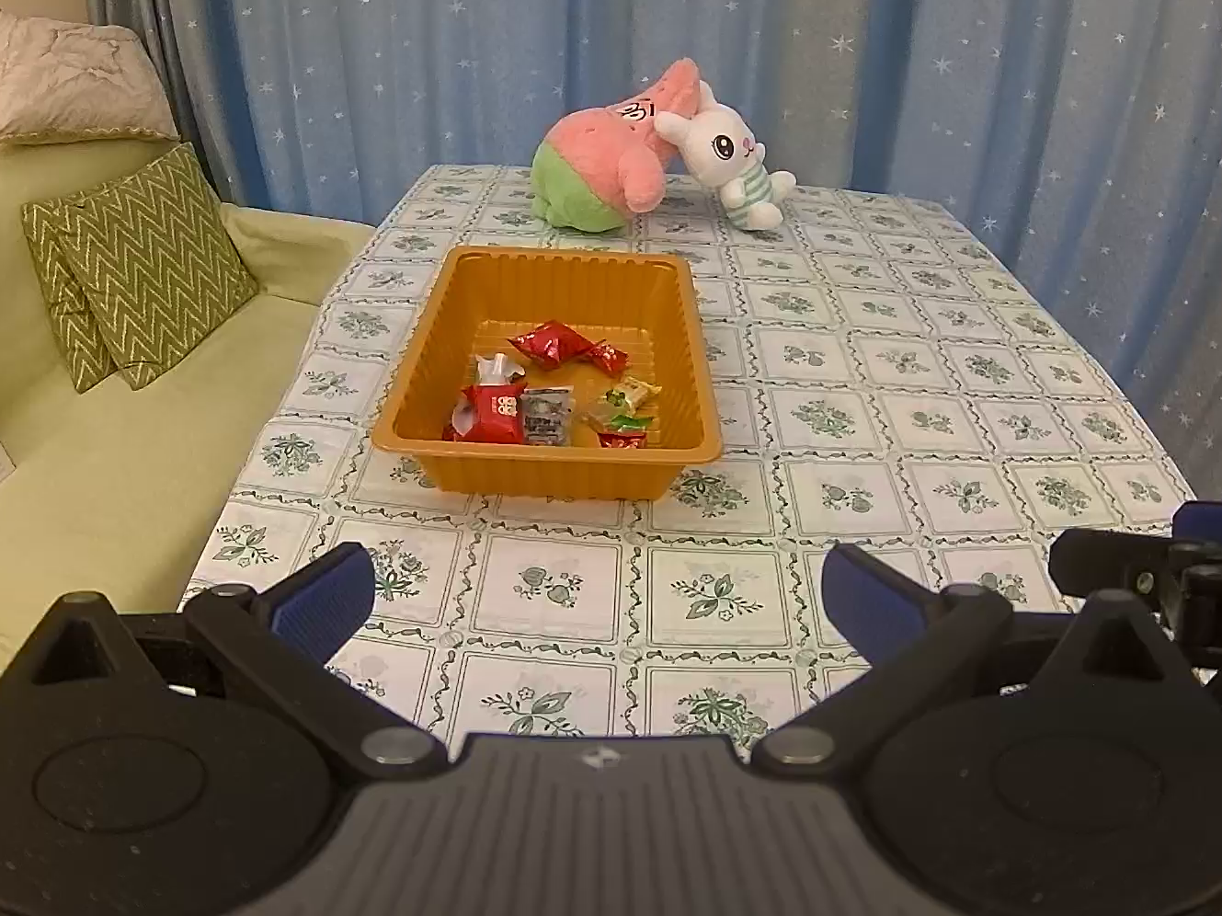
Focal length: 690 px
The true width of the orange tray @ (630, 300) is 21.4 cm.
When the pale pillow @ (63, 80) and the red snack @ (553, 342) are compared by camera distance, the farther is the pale pillow.
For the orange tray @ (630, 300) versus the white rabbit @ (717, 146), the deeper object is the white rabbit.
